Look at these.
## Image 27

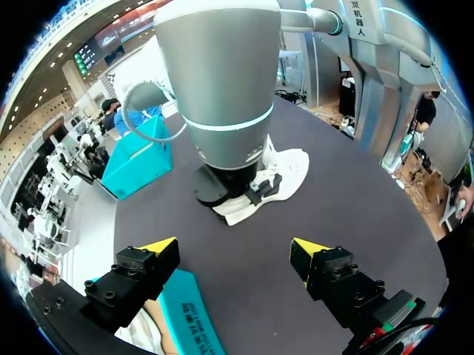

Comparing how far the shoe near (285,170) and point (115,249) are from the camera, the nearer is the shoe near (285,170).
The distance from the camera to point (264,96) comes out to 4.4 in.
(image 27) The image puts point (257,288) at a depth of 10.7 in.
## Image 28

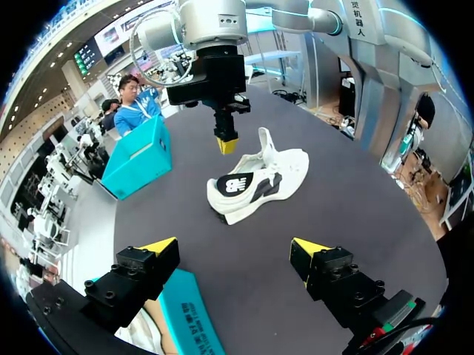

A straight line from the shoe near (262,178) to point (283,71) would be 130.4 in long.
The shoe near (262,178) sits 13.2 in from the camera.
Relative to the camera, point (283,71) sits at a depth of 100.5 in.
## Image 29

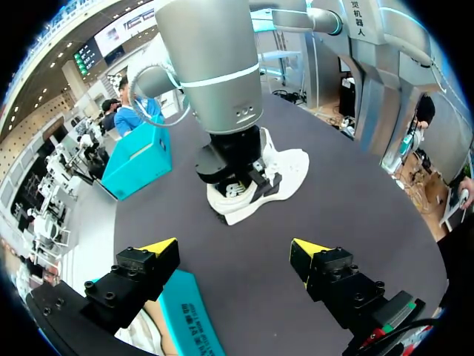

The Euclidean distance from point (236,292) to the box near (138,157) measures 20.8 in.
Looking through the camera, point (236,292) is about 11.0 in away.
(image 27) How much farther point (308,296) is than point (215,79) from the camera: 5.6 in.
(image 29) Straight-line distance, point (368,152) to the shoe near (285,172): 26.6 in.
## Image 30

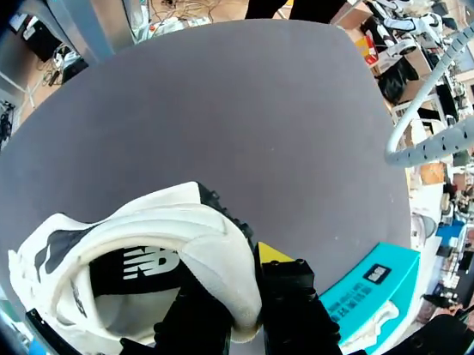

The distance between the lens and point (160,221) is 3.1 in.
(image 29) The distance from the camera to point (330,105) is 75.1 in.
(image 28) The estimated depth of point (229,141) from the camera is 10.3 in.
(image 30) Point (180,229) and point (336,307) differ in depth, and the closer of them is point (180,229).
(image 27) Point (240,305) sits 10.0 in from the camera.
